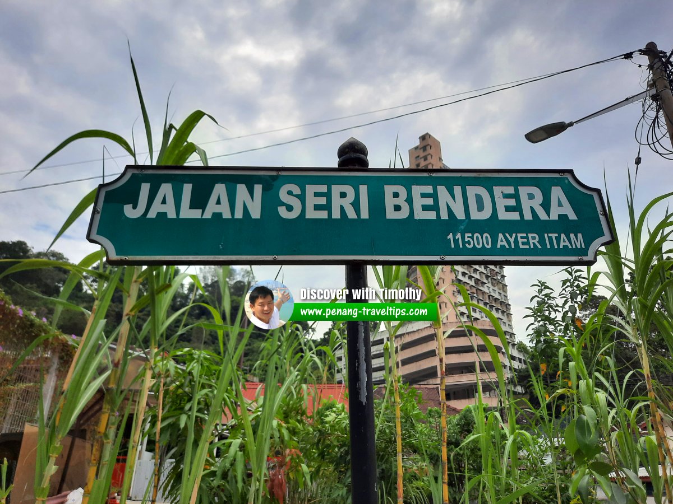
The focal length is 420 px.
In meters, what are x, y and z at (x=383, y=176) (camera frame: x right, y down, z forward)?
(0.13, -0.20, 1.12)

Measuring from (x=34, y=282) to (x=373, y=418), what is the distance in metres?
13.2

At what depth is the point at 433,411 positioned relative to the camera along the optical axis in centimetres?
448

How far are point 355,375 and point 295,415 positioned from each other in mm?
1123

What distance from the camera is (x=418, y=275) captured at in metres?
1.48

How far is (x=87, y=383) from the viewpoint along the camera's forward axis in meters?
0.84

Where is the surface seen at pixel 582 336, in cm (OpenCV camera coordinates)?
(76, 26, 128)

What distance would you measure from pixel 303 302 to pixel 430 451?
1.72 meters

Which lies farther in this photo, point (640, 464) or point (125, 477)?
point (640, 464)

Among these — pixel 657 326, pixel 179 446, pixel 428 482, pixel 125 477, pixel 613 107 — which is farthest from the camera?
pixel 613 107

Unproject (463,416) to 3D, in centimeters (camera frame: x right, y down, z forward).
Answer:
(144, 187, 472)

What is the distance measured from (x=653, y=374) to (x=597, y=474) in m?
0.46

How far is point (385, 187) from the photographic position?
43.6 inches

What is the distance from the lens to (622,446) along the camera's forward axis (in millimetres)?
1271

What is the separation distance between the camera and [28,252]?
71.9 feet

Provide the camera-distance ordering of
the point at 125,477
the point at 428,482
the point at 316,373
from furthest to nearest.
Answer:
the point at 316,373
the point at 428,482
the point at 125,477

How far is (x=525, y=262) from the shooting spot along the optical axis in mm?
1034

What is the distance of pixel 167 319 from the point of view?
118 centimetres

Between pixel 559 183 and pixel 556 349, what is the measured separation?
10.1 feet

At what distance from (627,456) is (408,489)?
998 millimetres

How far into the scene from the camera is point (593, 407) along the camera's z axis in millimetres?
1299

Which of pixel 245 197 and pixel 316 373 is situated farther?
pixel 316 373

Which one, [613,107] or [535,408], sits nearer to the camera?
[535,408]
